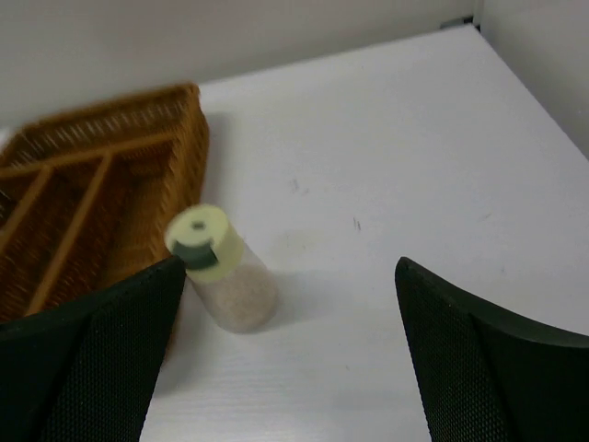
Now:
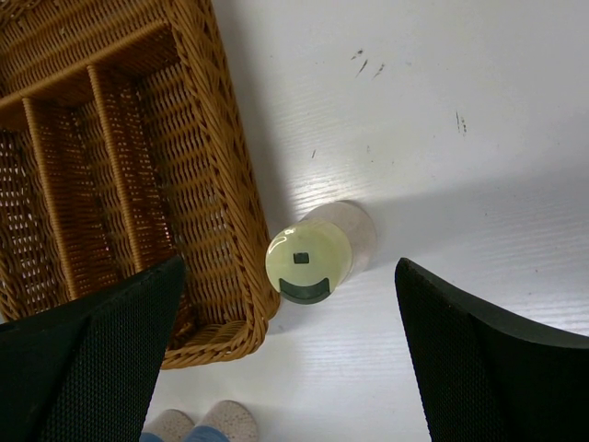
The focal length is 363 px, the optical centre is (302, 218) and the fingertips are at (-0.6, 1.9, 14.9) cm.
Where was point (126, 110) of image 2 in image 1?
[115, 197]
